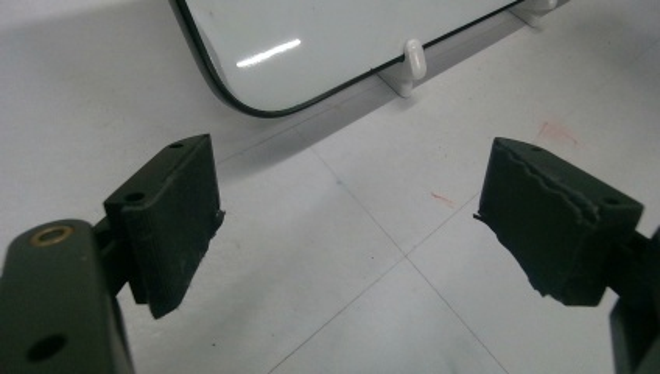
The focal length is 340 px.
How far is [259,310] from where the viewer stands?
14.0 cm

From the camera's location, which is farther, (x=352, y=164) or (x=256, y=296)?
(x=352, y=164)

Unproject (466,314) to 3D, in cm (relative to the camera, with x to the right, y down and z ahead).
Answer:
(6.3, 5.8, 15.5)

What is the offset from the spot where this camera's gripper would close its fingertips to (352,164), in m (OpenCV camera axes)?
(0.008, -0.008, 0.079)

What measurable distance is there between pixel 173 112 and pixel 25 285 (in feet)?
0.48

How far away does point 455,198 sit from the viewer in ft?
0.61

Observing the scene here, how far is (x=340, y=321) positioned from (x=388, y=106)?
134 mm

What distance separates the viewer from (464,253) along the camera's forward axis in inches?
6.73

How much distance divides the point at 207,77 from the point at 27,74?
11.8 cm

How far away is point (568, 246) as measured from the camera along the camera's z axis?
71mm

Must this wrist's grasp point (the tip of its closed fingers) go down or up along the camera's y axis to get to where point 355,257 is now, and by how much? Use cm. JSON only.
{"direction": "down", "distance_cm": 3.8}

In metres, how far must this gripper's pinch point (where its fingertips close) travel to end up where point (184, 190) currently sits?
0.05

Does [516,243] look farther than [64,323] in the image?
Yes

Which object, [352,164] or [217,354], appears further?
[352,164]

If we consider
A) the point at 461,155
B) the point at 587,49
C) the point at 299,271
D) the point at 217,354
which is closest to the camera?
the point at 217,354

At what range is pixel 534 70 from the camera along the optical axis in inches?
10.39

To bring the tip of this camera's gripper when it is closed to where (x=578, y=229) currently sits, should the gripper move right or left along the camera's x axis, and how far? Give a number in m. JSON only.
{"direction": "right", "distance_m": 0.046}

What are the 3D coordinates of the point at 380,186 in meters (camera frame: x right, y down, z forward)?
(0.027, -0.001, 0.182)

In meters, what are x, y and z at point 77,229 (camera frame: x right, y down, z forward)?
(-0.051, 0.008, 0.067)

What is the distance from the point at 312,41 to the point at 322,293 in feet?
0.38

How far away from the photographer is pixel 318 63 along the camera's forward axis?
166 mm

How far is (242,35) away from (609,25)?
367mm

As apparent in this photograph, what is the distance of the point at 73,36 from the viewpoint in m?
0.20

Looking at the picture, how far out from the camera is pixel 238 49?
14.2 centimetres

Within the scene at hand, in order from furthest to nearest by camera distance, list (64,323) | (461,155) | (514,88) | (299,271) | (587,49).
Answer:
(587,49) → (514,88) → (461,155) → (299,271) → (64,323)

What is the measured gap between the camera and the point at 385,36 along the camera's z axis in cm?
18.6

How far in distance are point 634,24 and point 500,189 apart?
38.5cm
